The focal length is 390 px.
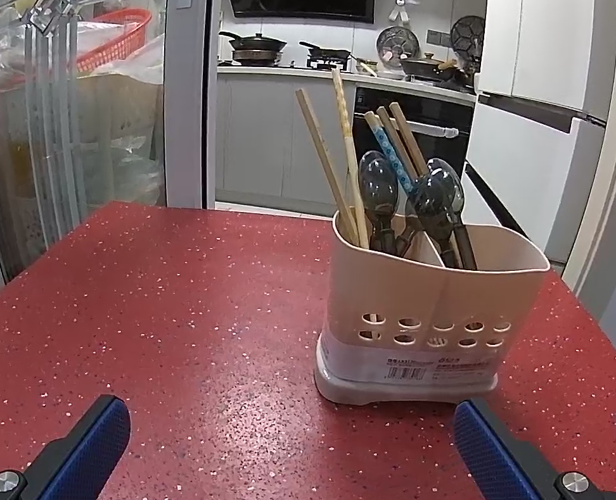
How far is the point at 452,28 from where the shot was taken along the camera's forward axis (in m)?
1.987

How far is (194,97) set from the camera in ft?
1.830

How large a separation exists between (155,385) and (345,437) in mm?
152

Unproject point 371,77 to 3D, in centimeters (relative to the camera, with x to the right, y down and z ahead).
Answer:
(31.5, -85.0, 177.2)

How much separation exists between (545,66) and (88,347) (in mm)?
933

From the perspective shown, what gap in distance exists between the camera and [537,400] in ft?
0.953

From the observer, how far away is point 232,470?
21.9 cm

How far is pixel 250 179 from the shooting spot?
7.021 ft

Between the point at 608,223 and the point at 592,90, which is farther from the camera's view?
the point at 592,90

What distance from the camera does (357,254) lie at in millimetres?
229

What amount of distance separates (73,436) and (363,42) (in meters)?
2.489

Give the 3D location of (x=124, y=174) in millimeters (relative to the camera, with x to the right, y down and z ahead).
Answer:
(-389, -169, 763)

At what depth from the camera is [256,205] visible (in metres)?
2.191

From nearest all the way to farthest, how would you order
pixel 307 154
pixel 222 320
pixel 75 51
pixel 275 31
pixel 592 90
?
pixel 222 320
pixel 592 90
pixel 75 51
pixel 307 154
pixel 275 31

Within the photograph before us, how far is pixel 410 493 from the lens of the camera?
0.212 metres

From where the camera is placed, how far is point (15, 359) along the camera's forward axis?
0.899 ft

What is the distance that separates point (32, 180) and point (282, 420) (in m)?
0.808

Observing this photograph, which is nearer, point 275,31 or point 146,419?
point 146,419

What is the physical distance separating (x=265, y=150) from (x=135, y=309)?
1.788m

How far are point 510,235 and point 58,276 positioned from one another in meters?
0.484

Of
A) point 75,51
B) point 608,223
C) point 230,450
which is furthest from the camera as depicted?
point 75,51

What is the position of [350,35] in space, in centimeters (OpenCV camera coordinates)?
(27.1, -132.6, 213.6)
